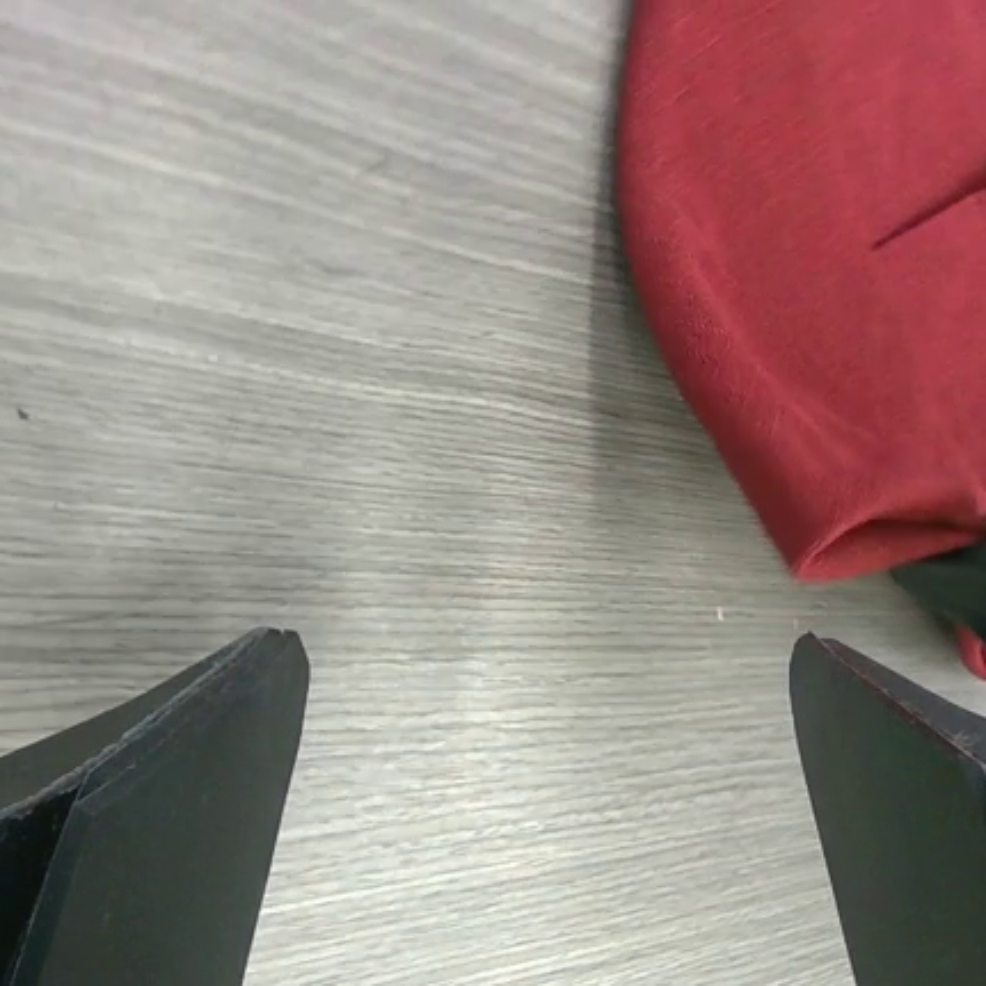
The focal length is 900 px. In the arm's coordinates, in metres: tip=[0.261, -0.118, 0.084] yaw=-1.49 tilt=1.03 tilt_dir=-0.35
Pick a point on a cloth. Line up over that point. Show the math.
Cloth: at (863, 181)
Going straight down, the gripper lands at: (372, 635)
Error right in the picture: about 0.168 m
Error up in the picture: about 0.144 m
Picture right, in the arm's axes = (cos(yaw), sin(yaw)) = (cos(-1.49), sin(-1.49)) = (0.081, -0.997)
Picture up, in the arm's axes = (-sin(yaw), cos(yaw)) = (0.997, 0.081)
Move = error right * picture right + error up * picture up = 0.168 * (0.081, -0.997) + 0.144 * (0.997, 0.081) = (0.157, -0.156) m
New position = tip + move = (0.261, -0.118) + (0.157, -0.156) = (0.418, -0.274) m
Length of the move = sqrt(0.157^2 + (-0.156)^2) = 0.221 m
Lined up already (within 0.02 m)? 0.221 >= 0.02, so no
